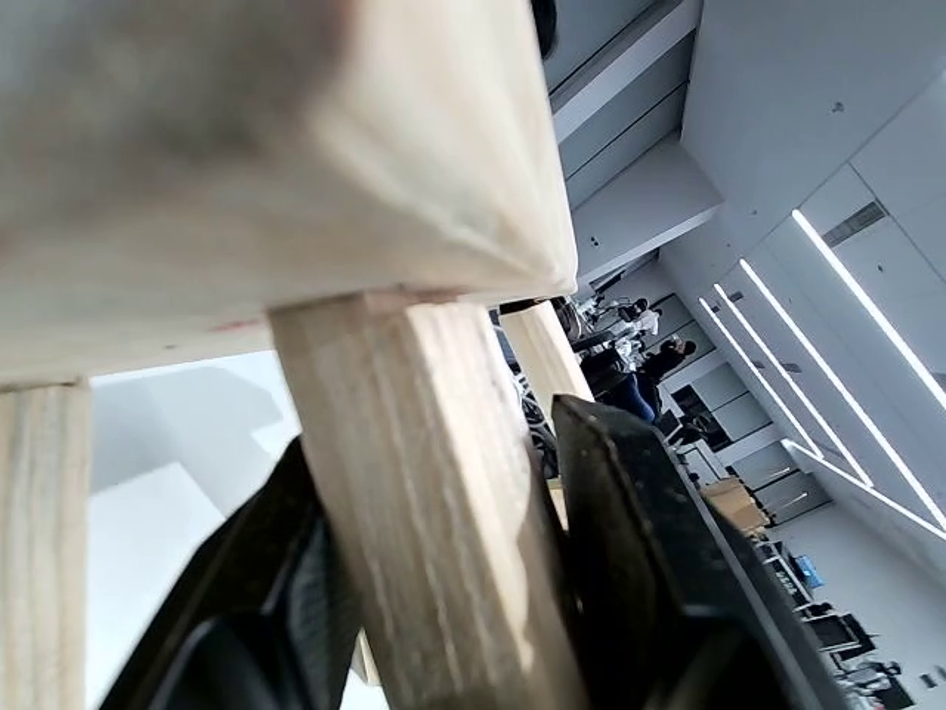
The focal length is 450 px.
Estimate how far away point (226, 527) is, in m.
0.059
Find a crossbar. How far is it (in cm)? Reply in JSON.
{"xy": [430, 503], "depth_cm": 5.8}
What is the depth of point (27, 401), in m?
0.103
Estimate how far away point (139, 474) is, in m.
0.233
